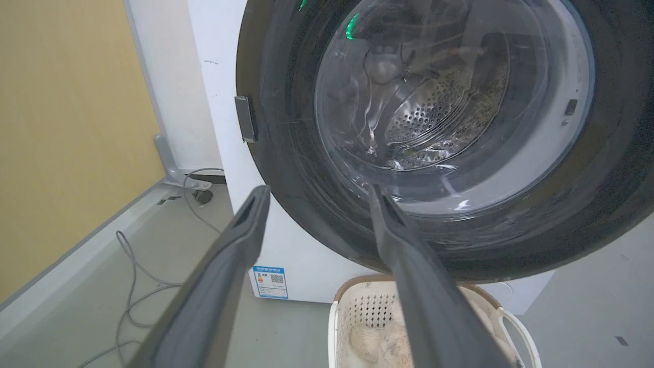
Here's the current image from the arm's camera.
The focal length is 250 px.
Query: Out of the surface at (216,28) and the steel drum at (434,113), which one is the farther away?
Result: the steel drum at (434,113)
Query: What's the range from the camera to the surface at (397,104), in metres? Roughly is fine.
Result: It's about 0.38 meters away.
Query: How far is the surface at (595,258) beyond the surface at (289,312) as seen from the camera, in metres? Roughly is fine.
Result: Approximately 0.09 meters.
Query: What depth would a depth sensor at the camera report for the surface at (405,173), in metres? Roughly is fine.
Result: Around 0.42 meters.
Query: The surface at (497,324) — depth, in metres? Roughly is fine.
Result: The camera is 0.41 meters from the surface at (497,324).
